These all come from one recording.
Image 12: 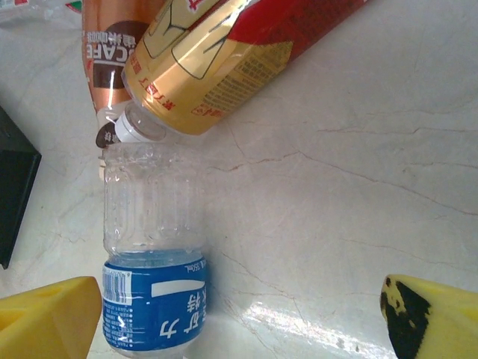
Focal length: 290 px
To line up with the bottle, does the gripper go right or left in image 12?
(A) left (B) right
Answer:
A
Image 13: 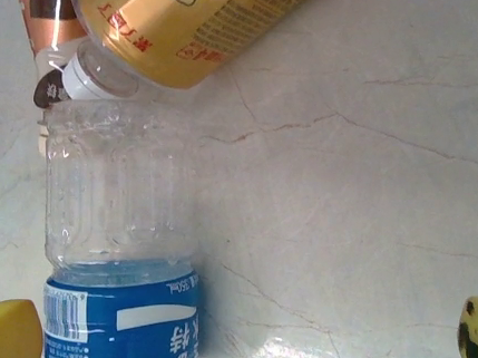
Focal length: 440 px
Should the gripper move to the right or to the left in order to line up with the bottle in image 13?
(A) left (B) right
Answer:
A
